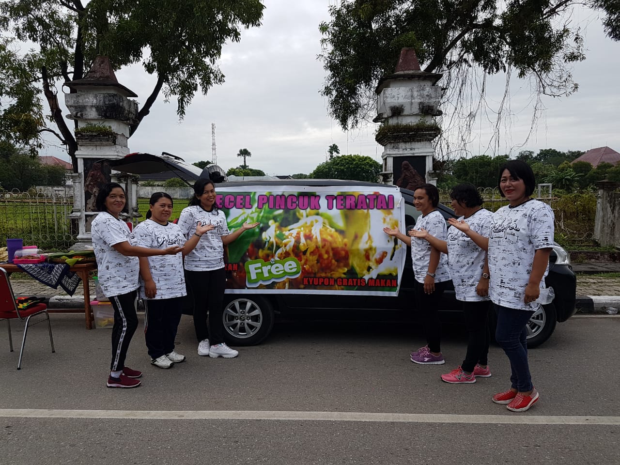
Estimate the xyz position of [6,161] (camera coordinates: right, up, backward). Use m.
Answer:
(-27.47, 6.42, -40.34)

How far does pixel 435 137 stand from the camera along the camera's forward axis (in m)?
8.33

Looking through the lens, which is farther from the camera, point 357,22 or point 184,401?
point 357,22

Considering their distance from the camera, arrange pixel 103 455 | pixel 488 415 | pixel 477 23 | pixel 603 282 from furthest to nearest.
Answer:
pixel 477 23
pixel 603 282
pixel 488 415
pixel 103 455

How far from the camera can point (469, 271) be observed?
3.53 metres

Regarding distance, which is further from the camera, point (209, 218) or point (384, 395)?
point (209, 218)

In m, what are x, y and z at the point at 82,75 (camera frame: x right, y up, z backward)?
(-5.70, 3.93, -11.17)

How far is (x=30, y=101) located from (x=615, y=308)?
40.1 feet

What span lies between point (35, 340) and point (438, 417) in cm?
449

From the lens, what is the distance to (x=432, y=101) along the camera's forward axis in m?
8.30

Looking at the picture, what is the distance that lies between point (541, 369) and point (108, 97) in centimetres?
838

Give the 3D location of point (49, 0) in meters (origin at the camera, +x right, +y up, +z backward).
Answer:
(-6.13, 5.46, -10.50)

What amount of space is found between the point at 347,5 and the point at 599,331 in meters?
8.82

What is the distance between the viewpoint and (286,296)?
15.3ft

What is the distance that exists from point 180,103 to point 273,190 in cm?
774

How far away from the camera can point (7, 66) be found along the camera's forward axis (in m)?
10.1

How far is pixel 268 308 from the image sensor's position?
470 cm

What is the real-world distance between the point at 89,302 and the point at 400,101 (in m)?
6.21

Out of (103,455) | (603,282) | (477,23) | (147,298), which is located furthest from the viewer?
(477,23)

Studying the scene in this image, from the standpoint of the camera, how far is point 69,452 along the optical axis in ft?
8.93

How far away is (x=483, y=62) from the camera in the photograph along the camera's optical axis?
1051 cm

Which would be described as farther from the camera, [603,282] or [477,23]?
[477,23]

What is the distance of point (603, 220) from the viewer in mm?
10219
